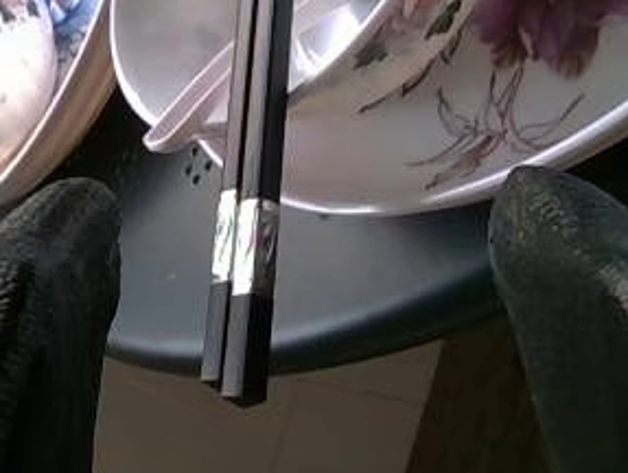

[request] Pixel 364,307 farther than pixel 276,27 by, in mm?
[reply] 33 mm
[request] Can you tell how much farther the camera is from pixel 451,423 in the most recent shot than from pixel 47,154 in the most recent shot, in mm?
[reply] 619 mm
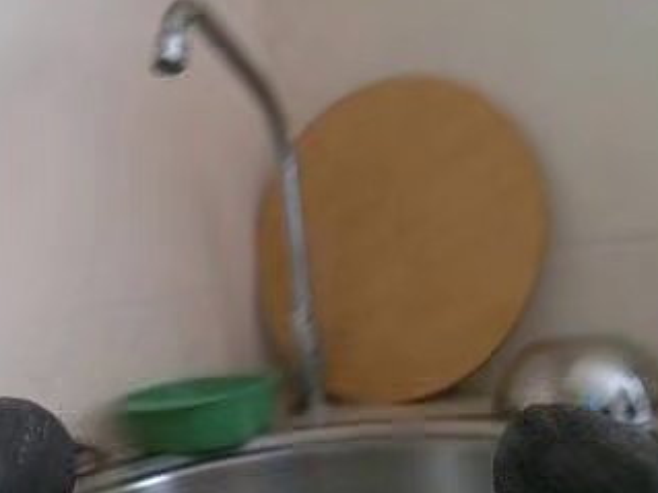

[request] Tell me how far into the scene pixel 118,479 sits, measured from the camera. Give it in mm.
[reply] 544 mm
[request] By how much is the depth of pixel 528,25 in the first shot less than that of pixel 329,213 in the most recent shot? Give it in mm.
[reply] 553 mm
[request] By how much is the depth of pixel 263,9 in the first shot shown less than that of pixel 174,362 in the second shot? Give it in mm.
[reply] 506 mm
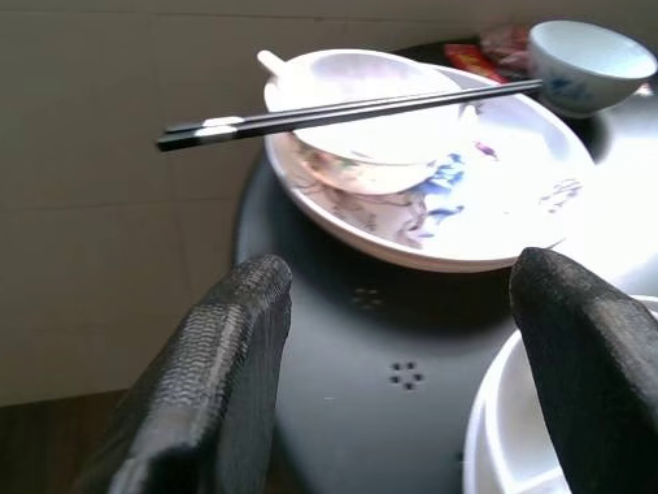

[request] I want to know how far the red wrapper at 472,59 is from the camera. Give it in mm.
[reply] 479 mm
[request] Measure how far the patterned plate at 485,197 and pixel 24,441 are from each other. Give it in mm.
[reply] 874 mm
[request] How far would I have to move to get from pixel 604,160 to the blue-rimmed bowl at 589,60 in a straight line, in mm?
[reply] 88 mm
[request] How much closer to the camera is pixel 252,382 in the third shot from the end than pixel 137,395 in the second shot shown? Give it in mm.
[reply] 498 mm
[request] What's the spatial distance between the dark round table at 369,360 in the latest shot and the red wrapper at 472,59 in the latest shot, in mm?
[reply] 337 mm
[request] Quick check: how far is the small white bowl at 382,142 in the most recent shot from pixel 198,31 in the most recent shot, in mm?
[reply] 269 mm
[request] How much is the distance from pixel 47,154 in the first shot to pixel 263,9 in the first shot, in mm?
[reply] 185 mm
